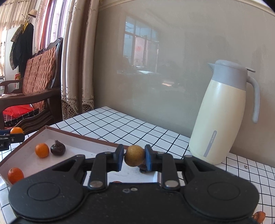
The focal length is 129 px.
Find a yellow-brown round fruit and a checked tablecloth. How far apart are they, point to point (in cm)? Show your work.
Yellow-brown round fruit: at (134, 155), depth ≈ 12.3 cm
Checked tablecloth: at (137, 127), depth ≈ 46.9 cm
Gap across the image ≈ 1.1 cm
Depth gap = 46.9 - 12.3 = 34.6 cm
Straight-line distance = √(gap across the image² + depth gap²) = √(1.1² + 34.6²) = 34.6 cm
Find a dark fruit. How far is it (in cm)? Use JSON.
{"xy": [58, 148], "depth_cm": 27.7}
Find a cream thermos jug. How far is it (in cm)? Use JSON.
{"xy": [223, 113], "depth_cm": 24.8}
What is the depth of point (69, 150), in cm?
30.7
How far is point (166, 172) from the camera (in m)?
0.068
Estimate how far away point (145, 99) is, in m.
0.523
